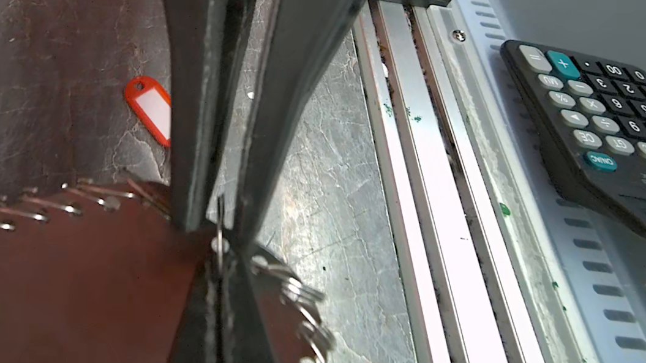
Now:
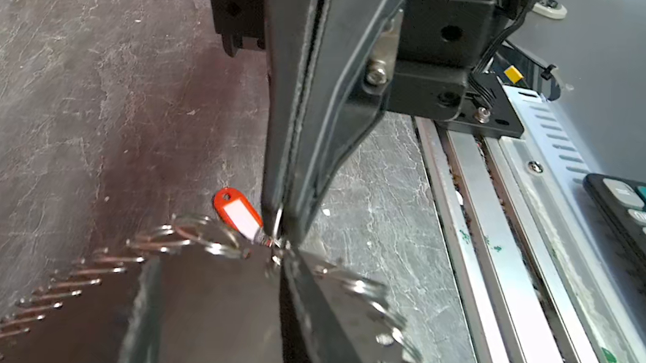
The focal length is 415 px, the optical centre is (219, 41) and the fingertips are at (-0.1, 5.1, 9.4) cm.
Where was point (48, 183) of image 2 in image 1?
out of view
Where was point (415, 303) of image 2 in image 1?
[337, 180]
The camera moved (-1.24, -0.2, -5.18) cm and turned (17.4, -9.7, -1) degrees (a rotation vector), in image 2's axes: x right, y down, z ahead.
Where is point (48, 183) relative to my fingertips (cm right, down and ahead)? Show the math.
Same point in image 1: out of view, so can't triangulate
Estimated depth ≈ 27.9 cm
Right of the camera ≈ -11.6 cm
Down from the camera ≈ 9.0 cm
From the fingertips = (right, down, depth) - fingertips = (-11.6, 9.0, 27.9) - (-0.1, 5.1, 9.4) = (-11.5, 3.9, 18.5) cm
Would the fingertips close on that exact spot? no
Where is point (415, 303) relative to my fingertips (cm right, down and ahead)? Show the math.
Same point in image 1: (337, 180)
Lens distortion: small, but non-square pixels can throw off triangulation
Estimated depth ≈ 23.8 cm
Right of the camera ≈ 11.3 cm
Down from the camera ≈ 14.1 cm
From the fingertips = (right, down, depth) - fingertips = (11.3, 14.1, 23.8) - (-0.1, 5.1, 9.4) = (11.4, 9.0, 14.4) cm
Would the fingertips close on that exact spot? no
